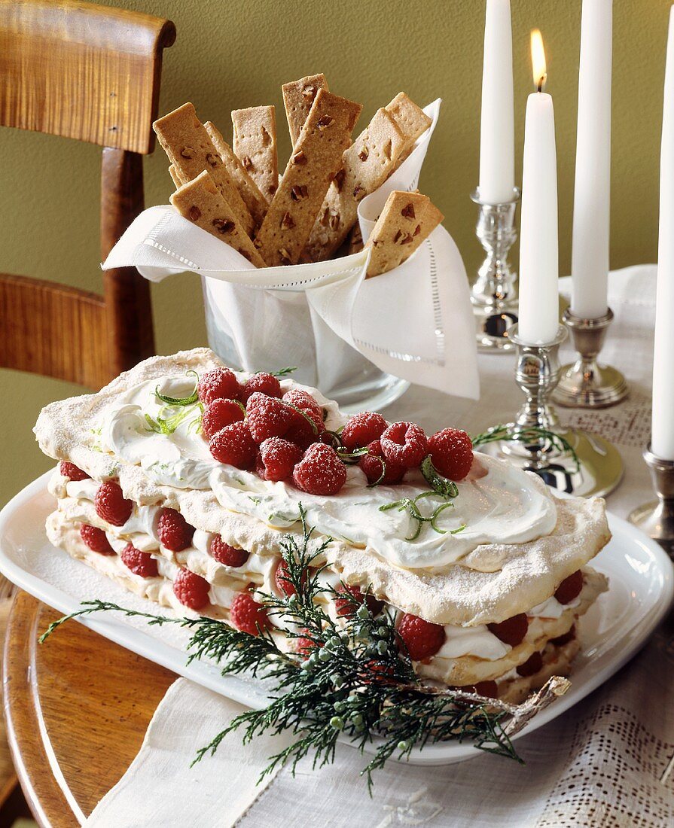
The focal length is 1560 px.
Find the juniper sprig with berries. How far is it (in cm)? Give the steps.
Position in the image: (331, 676)
Opposite edges: (83, 603), (516, 755)
Span in the image = √((516 - 83)² + (755 - 603)²) = 459 px
Real span ≈ 22.9 cm
Distance = focal length × real span / span in the image = 1560 × 22.9 / 459 = 77.8 cm
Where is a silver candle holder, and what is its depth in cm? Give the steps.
Position in the image: (564, 445)
Opposite edges: (510, 329), (585, 496)
Span in the image = √((585 - 510)² + (496 - 329)²) = 183 px
Real span ≈ 11.7 cm
Distance = focal length × real span / span in the image = 1560 × 11.7 / 183 = 99.7 cm
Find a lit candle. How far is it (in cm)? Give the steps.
Position in the image: (538, 214)
Opposite edges: (538, 342), (540, 32)
Span in the image = √((540 - 538)² + (342 - 32)²) = 310 px
Real span ≈ 18.3 cm
Distance = focal length × real span / span in the image = 1560 × 18.3 / 310 = 92.1 cm
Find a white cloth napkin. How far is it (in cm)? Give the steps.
Position in the image: (324, 298)
Opposite edges: (106, 262), (474, 324)
Span in the image = √((474 - 106)² + (324 - 262)²) = 373 px
Real span ≈ 23.8 cm
Distance = focal length × real span / span in the image = 1560 × 23.8 / 373 = 99.5 cm
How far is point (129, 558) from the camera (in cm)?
90.8
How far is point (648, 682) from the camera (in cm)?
83.5
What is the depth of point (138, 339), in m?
1.23
